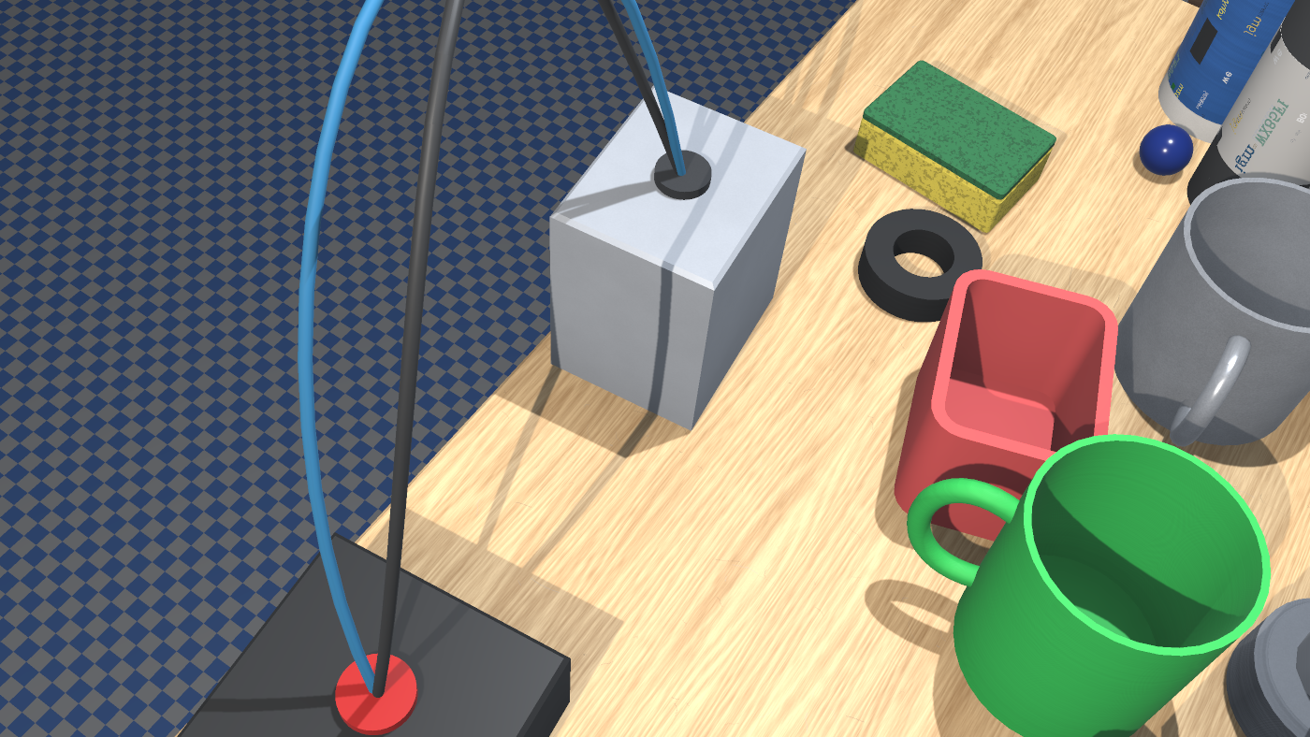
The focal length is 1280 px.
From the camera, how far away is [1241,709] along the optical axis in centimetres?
53.9

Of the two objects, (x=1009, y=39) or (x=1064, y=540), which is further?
(x=1009, y=39)

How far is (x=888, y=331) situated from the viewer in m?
0.655

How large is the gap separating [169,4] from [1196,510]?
72.78 inches

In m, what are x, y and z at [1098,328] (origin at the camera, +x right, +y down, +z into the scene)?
(0.201, -0.018, 0.580)

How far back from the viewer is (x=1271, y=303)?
653 millimetres

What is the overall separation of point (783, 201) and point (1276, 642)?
0.279 meters

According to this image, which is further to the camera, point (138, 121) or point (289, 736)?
point (138, 121)

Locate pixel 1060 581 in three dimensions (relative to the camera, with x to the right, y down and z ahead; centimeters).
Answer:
(18.2, 9.6, 57.5)

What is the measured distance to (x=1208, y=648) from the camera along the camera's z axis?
0.453 m

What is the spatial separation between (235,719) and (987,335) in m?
0.375

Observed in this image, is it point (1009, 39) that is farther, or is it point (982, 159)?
point (1009, 39)

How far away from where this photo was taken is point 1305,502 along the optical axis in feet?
2.009

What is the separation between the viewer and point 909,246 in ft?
2.238

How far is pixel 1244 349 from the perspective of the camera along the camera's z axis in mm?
559

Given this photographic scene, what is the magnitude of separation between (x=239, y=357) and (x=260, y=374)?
3.9 cm

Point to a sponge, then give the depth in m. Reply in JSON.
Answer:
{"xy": [953, 145], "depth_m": 0.688}

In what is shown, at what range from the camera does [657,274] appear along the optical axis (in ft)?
1.749
